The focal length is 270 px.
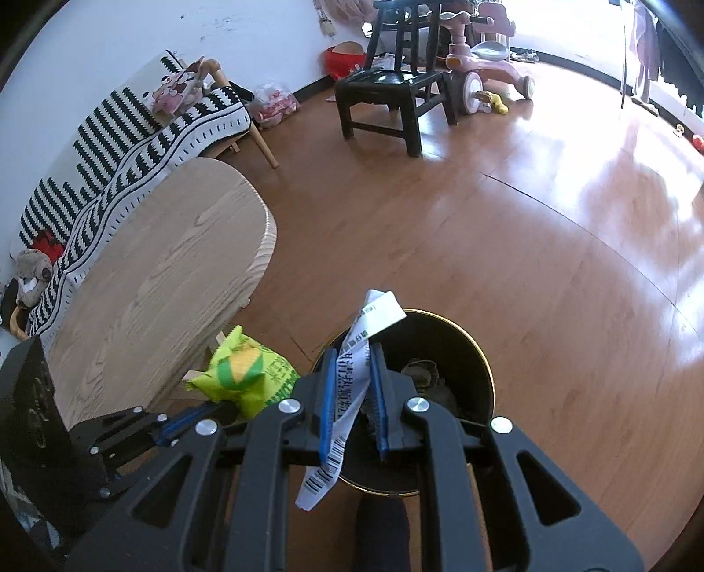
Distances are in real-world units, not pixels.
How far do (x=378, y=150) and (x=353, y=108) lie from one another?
1.987ft

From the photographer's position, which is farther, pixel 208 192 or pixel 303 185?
pixel 303 185

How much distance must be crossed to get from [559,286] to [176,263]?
770 mm

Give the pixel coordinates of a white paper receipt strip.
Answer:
(352, 387)

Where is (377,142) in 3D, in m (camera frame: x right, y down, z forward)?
(0.106, -0.632, 1.042)

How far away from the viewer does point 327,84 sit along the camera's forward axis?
66.25 inches

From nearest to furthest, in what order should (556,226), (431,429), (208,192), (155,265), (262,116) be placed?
(431,429), (155,265), (208,192), (556,226), (262,116)

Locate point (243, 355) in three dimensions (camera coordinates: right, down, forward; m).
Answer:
(-0.070, 0.042, 0.158)

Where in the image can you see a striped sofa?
(132, 145)

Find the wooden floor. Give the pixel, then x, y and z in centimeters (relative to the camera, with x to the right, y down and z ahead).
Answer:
(550, 247), at (53.9, -11.4, 58.5)

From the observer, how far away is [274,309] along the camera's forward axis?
74.8cm

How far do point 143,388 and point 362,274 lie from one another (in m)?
0.59

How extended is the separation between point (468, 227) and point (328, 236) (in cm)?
42.2

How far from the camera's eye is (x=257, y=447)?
5.7 cm

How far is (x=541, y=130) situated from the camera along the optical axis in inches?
32.68

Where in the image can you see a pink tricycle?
(484, 66)

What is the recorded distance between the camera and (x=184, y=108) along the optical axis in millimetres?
811

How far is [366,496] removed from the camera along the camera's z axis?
431mm

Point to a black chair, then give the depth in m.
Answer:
[392, 93], 0.764 m

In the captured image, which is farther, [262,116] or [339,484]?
[262,116]

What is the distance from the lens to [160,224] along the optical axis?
0.34 m

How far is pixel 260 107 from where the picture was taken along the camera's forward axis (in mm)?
1386
